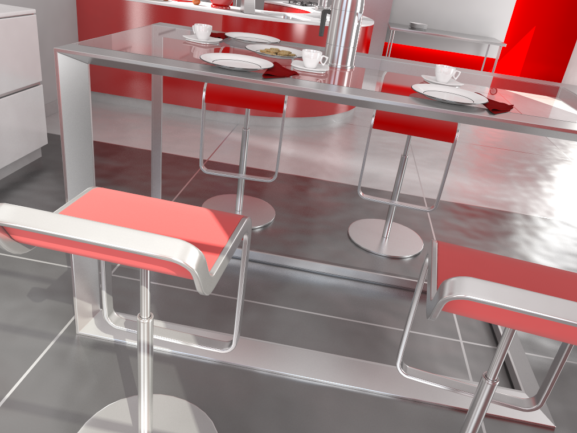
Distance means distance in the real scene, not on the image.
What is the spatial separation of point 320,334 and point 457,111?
1055 millimetres

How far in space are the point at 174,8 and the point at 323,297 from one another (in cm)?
283

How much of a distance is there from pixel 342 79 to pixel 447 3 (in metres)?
6.71

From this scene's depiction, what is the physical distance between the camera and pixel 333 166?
3.71 m

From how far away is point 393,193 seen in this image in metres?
2.66

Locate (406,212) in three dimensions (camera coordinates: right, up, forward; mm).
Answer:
(735, 23, 3136)

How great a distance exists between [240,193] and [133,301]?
3.14 ft

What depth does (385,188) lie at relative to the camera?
136 inches

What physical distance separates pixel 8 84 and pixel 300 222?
5.68ft

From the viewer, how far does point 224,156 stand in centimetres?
361

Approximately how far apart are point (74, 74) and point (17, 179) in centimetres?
170

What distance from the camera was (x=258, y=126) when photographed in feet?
14.3

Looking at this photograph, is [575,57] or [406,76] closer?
[406,76]

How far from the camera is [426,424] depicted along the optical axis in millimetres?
1659

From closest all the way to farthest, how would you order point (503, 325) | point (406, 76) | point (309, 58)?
point (503, 325)
point (309, 58)
point (406, 76)

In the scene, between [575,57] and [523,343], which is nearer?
[523,343]

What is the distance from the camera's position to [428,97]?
1.41 meters

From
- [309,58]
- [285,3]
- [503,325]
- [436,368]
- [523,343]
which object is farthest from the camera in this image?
[285,3]

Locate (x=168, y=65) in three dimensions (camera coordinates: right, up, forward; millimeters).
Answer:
(-322, 406, 1359)

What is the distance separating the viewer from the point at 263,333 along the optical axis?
1958 millimetres

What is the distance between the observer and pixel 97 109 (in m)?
4.20

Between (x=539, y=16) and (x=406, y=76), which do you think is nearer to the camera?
(x=406, y=76)

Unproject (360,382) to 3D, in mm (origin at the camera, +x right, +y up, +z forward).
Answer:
(251, -578, 1766)
